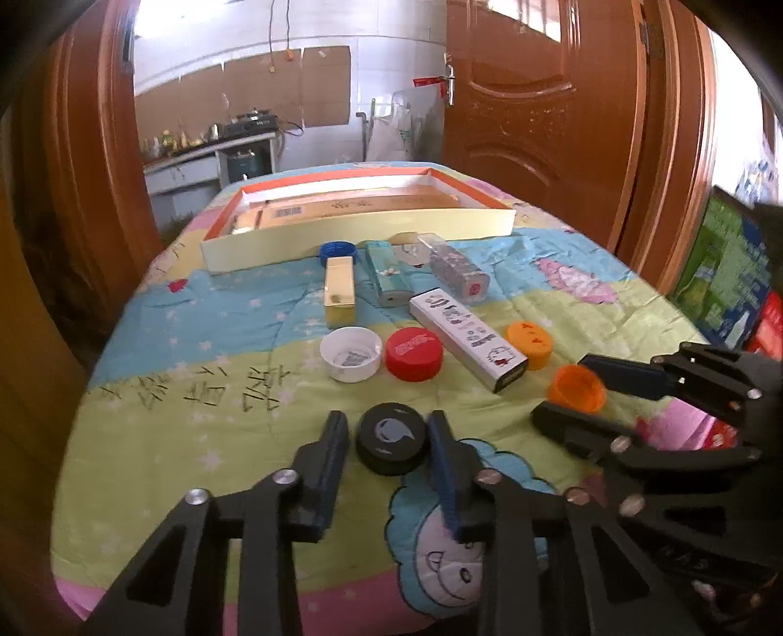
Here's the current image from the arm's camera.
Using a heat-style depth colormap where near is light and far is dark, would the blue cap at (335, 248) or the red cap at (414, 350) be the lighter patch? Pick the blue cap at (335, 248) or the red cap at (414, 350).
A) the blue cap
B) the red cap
B

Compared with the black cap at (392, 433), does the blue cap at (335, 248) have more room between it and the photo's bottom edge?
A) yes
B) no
A

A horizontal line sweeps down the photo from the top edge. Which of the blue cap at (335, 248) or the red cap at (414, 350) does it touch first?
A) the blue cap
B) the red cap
A

